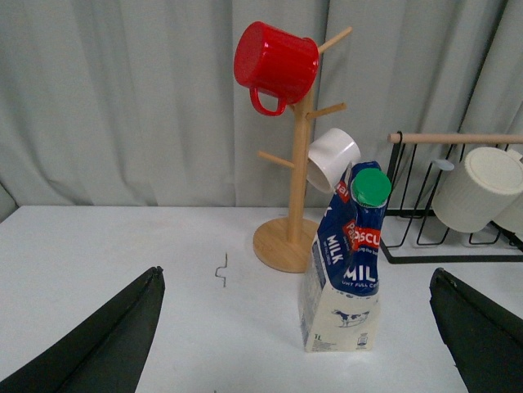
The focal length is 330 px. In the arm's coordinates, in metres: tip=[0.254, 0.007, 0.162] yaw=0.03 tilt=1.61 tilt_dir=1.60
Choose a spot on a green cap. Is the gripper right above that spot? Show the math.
Green cap: at (371, 184)
Where the gripper would land: below the picture
Gap right in the picture ≈ 0.080 m
Gap up in the picture ≈ 0.156 m
Picture right, in the arm's axes = (cos(yaw), sin(yaw)) = (cos(0.03), sin(0.03)) = (1.000, 0.030)
Picture up, in the arm's axes = (-sin(yaw), cos(yaw)) = (-0.030, 1.000)
Move = gap right * picture right + gap up * picture up = 0.080 * (1.000, 0.030) + 0.156 * (-0.030, 1.000) = (0.075, 0.158) m
Goal = tip + move = (0.254, 0.007) + (0.075, 0.158) = (0.329, 0.165) m
Distance to move = sqrt(0.075^2 + 0.158^2) = 0.175 m
Lined up (within 0.02 m)? 0.175 >= 0.02, so no
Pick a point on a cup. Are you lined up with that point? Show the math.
Cup: at (276, 61)
Where the gripper would land: below the picture
Gap right in the picture ≈ 0.005 m
Gap up in the picture ≈ 0.265 m
Picture right, in the arm's axes = (cos(yaw), sin(yaw)) = (cos(0.03), sin(0.03)) = (1.000, 0.030)
Picture up, in the arm's axes = (-sin(yaw), cos(yaw)) = (-0.030, 1.000)
Move = gap right * picture right + gap up * picture up = 0.005 * (1.000, 0.030) + 0.265 * (-0.030, 1.000) = (-0.003, 0.265) m
Goal = tip + move = (0.254, 0.007) + (-0.003, 0.265) = (0.251, 0.272) m
Distance to move = sqrt((-0.003)^2 + 0.265^2) = 0.265 m
Lined up (within 0.02 m)? 0.265 >= 0.02, so no
